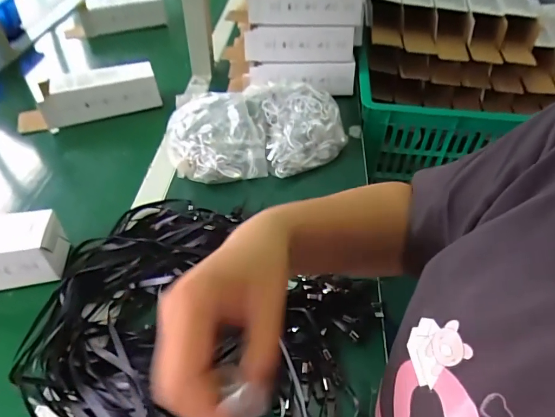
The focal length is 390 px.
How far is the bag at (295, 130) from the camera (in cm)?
62.2
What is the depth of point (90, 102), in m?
0.662
